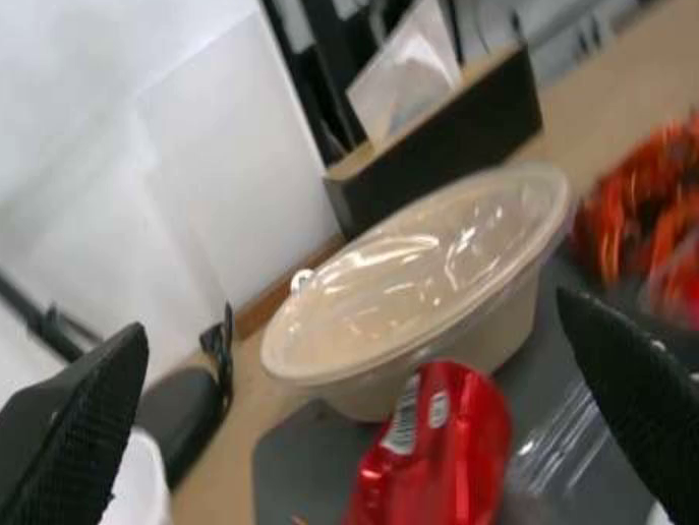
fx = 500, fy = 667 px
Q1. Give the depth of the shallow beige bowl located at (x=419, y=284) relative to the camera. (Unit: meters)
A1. 0.369 meters

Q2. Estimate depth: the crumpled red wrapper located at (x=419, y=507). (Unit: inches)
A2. 8.8 inches

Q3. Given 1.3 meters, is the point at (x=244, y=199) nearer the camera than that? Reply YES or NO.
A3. YES

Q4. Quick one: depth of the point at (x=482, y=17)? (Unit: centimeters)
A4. 280.4 centimeters

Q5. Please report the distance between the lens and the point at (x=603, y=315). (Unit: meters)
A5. 0.105 meters

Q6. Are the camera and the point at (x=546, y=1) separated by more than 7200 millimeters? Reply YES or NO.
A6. NO

